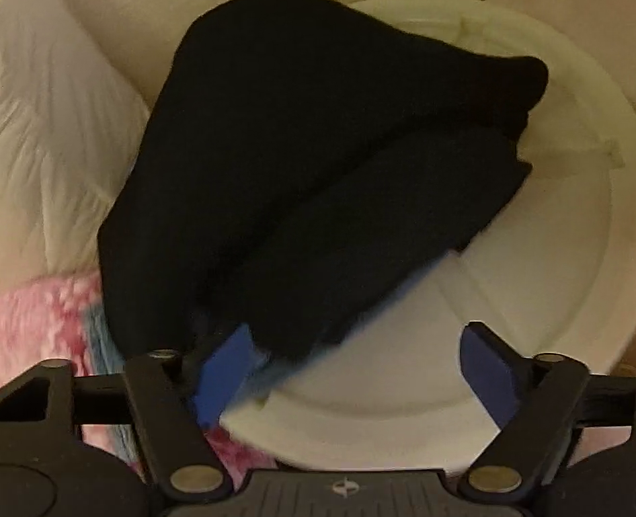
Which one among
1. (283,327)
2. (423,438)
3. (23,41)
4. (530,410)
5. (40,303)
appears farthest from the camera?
(40,303)

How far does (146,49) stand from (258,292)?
394 millimetres

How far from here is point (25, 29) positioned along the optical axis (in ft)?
1.402

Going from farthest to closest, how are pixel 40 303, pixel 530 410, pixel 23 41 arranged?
pixel 40 303 → pixel 23 41 → pixel 530 410

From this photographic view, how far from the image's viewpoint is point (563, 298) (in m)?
0.347

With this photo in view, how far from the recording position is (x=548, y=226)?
0.369 m

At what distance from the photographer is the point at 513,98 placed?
335mm

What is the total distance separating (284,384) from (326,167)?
18.0 cm

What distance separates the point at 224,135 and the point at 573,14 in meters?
0.305

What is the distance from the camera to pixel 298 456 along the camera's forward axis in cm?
36.6

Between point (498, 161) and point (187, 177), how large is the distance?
0.699 feet

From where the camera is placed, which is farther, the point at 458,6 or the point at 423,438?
the point at 458,6

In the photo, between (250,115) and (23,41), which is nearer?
(250,115)

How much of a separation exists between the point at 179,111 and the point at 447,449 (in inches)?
12.60

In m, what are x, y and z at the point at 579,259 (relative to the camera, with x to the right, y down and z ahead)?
(0.204, 0.004, 0.353)

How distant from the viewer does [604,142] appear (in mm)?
375

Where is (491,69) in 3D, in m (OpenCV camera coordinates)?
(0.121, -0.131, 0.316)

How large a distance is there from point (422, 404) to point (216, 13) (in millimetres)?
363

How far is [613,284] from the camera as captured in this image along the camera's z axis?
1.108 feet

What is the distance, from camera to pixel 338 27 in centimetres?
34.0

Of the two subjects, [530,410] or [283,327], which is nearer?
[530,410]

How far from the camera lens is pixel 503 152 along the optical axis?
326 mm

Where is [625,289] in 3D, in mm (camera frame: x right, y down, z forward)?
(235, 28, 331)
